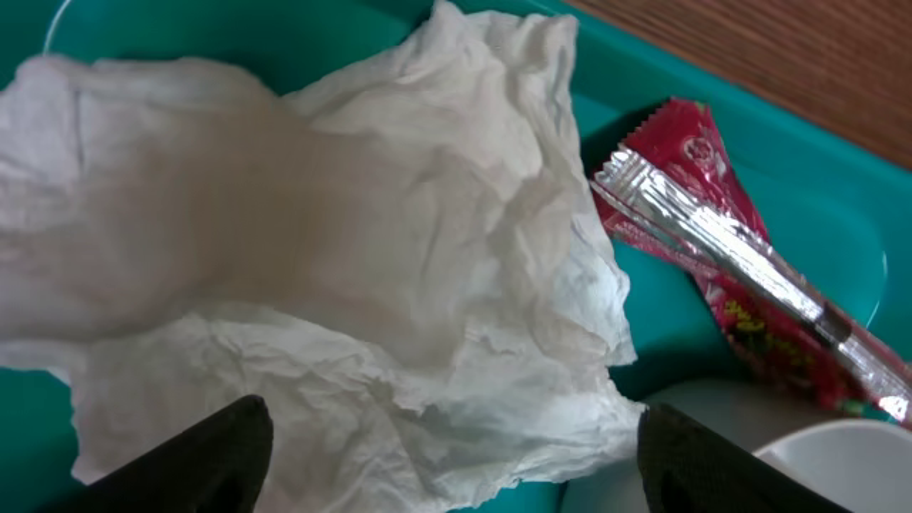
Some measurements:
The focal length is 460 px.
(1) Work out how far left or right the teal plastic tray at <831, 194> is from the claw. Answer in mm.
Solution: right by 129
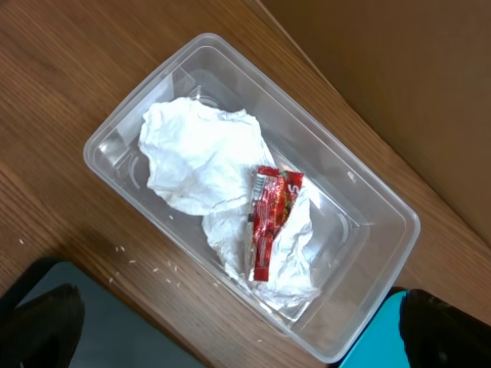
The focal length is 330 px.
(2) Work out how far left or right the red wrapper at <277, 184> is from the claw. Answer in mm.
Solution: right by 41
